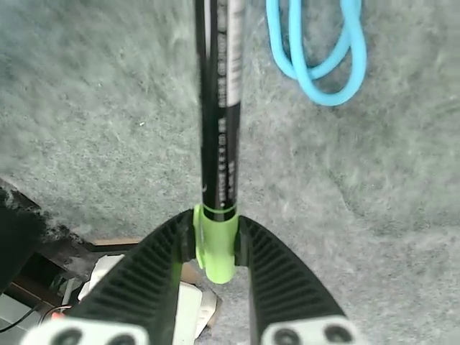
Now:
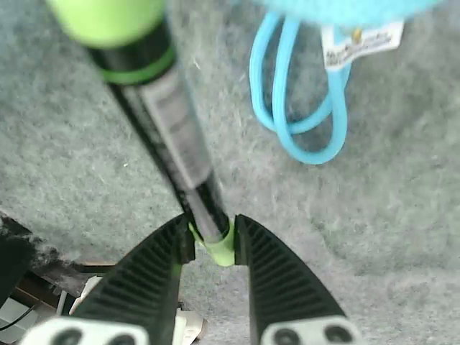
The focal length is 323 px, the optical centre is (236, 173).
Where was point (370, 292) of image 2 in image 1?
[389, 258]
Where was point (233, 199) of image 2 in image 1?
[249, 157]
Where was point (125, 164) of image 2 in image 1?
[141, 123]
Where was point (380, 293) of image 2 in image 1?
[399, 260]
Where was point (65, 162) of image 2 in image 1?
[79, 125]
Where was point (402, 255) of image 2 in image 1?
[421, 212]
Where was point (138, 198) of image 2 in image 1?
[153, 162]
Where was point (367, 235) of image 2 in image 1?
[386, 190]
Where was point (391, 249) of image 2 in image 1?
[410, 206]
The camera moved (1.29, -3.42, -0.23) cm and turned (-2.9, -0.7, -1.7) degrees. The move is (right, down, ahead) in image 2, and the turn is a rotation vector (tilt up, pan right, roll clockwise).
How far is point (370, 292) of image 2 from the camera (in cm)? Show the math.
In image 1: (389, 258)
Lens distortion: small
With the camera's turn undone = (389, 258) rotated by (2.9, 0.7, 1.7) degrees = (390, 246)
Shift in y = 246 − 292 = -46 px
Pixels from centre = 246 − 173 = 73 px
Depth = (focal length × move down − pixels from centre × move ahead) ÷ shift = (323 × (-3.42) − 73 × (-0.23)) ÷ (-46) = (-1104.66 − (-16.79)) ÷ (-46) = -1087.87 ÷ (-46) = 23.6 cm
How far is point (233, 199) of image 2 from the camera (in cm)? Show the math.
In image 1: (249, 157)
Lens distortion: small
With the camera's turn undone = (249, 157) rotated by (2.9, 0.7, 1.7) degrees = (254, 141)
Shift in y = 141 − 199 = -58 px
Pixels from centre = 141 − 173 = -32 px
Depth = (focal length × move down − pixels from centre × move ahead) ÷ shift = (323 × (-3.42) − (-32) × (-0.23)) ÷ (-58) = (-1104.66 − 7.36) ÷ (-58) = -1112.02 ÷ (-58) = 19.2 cm
